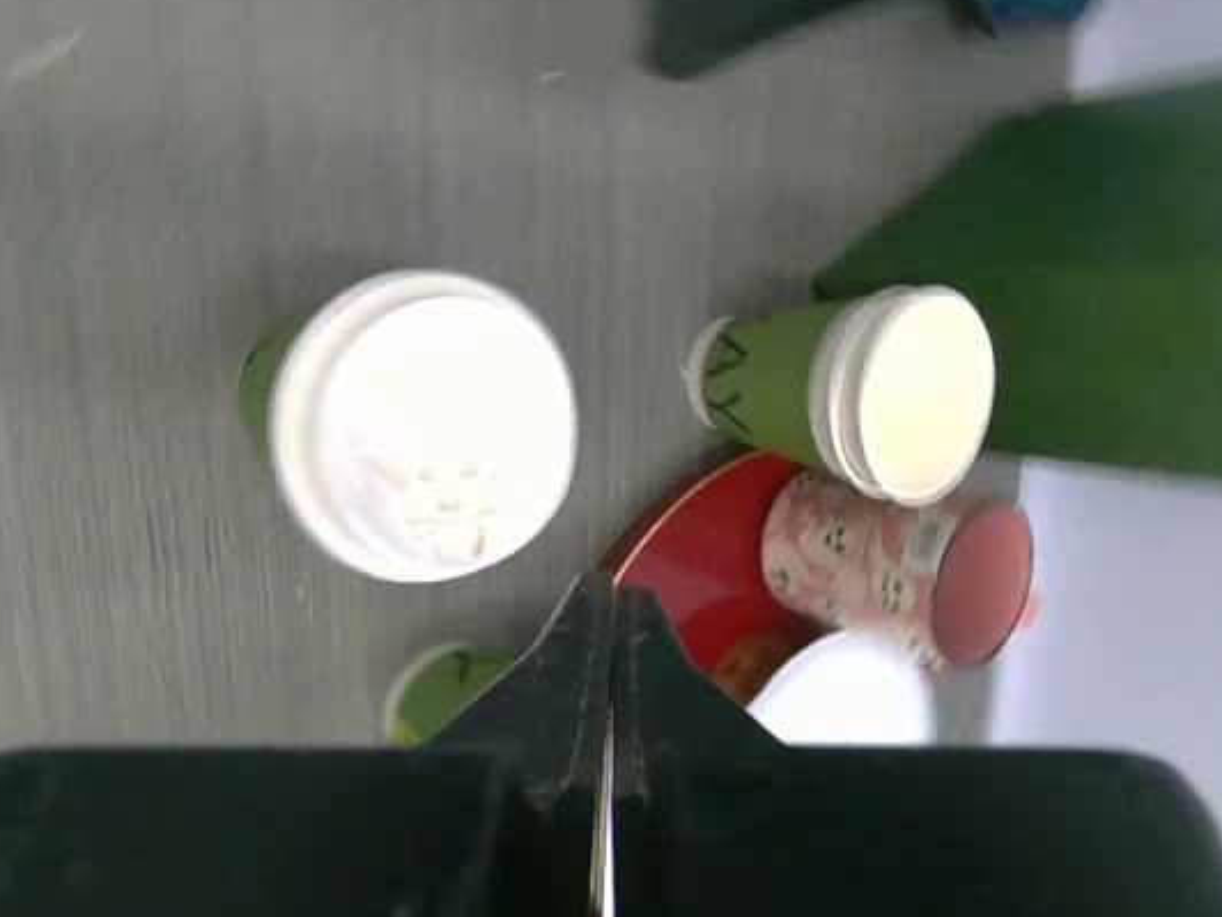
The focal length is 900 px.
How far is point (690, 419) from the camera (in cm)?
45.9
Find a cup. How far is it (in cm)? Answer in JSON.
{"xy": [867, 389], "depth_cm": 35.2}
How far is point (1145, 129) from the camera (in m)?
0.48
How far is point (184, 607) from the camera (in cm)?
33.1
